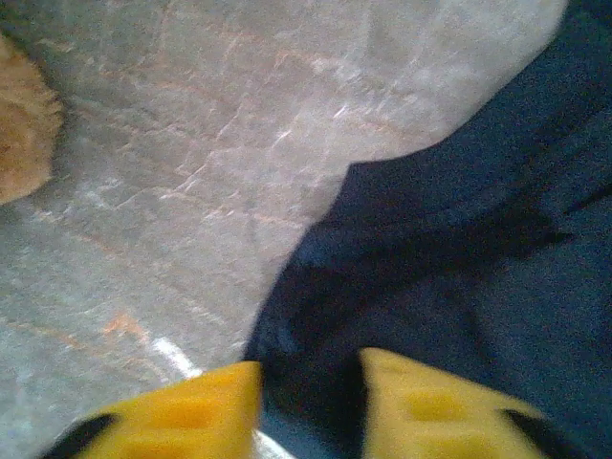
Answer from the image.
Suppose a grasp at the current spot misses the brown plush toy at pixel (31,119). Seen from the camera, which side of the empty grasp is the brown plush toy at pixel (31,119) on, left or right? -> left
To blur out the brown plush toy at pixel (31,119) for privacy, which half of the image should I blur, left or right? -> left
